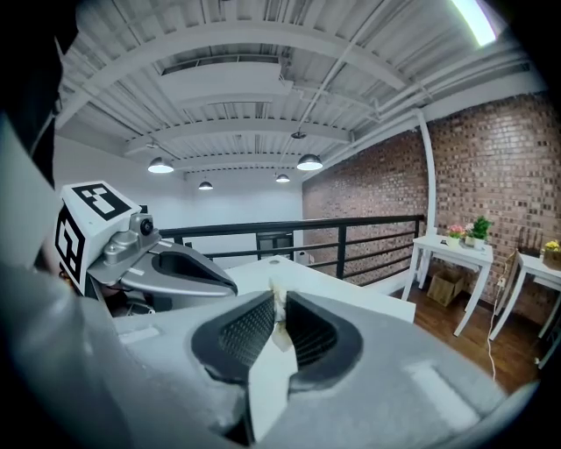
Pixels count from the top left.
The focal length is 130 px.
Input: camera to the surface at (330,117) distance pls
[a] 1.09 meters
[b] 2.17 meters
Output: b
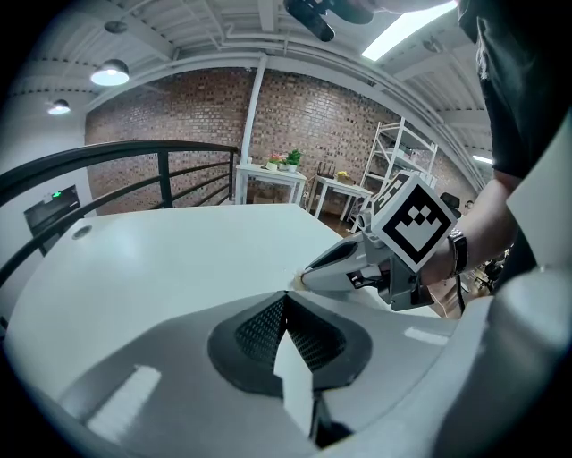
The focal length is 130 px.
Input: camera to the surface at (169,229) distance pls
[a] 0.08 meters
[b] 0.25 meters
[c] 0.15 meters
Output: b
